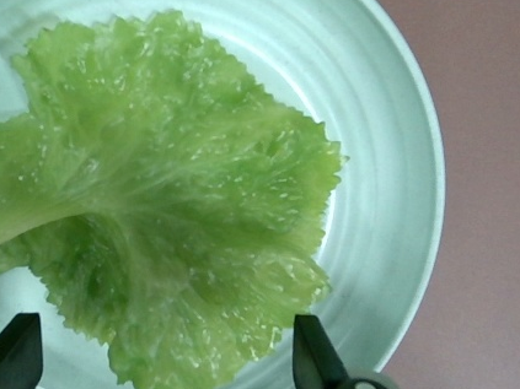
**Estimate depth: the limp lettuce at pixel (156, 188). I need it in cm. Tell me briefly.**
Looks like 14.7 cm.

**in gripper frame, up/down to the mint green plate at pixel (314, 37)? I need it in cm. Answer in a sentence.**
Go 10.5 cm up.

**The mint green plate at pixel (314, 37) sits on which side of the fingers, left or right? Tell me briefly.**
Right, I think.

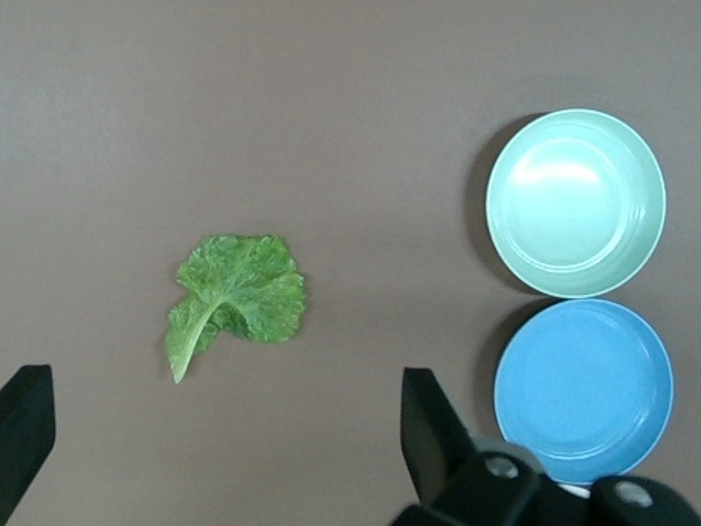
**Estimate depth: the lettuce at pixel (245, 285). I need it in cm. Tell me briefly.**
Looks like 60.3 cm.

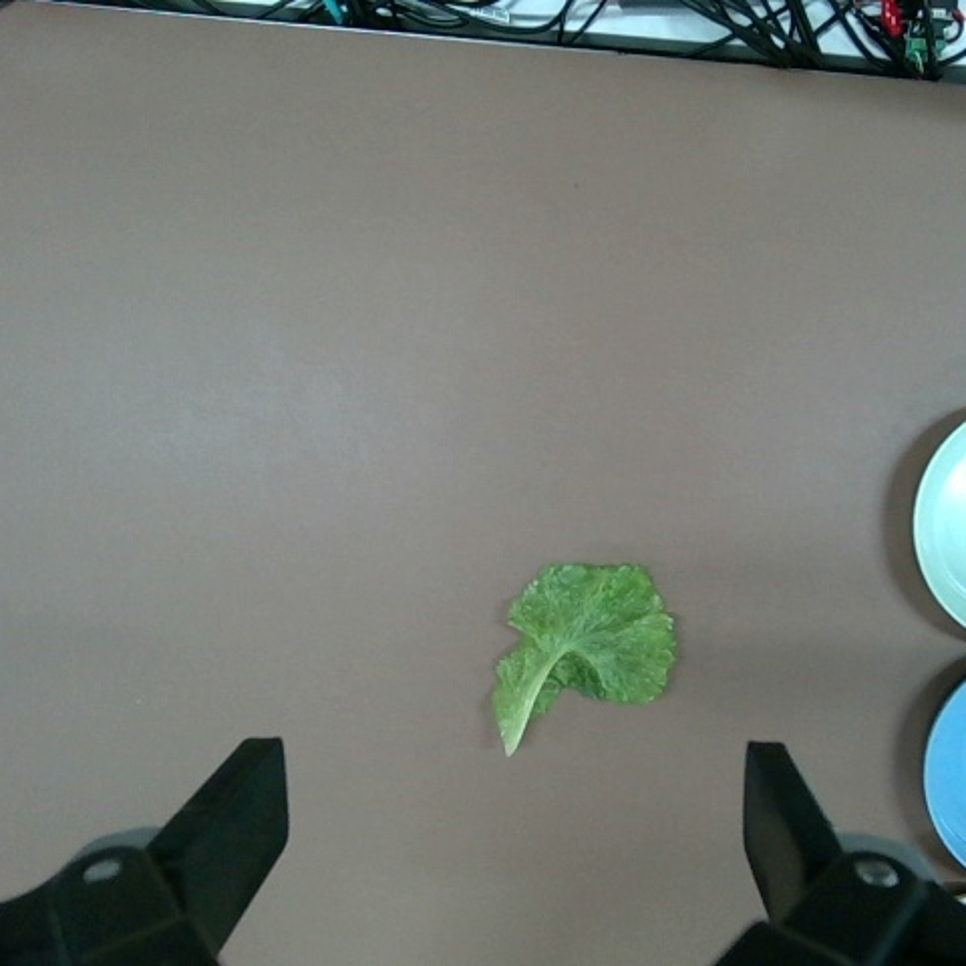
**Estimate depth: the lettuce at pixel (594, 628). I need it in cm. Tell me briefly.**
Looks like 61.0 cm.

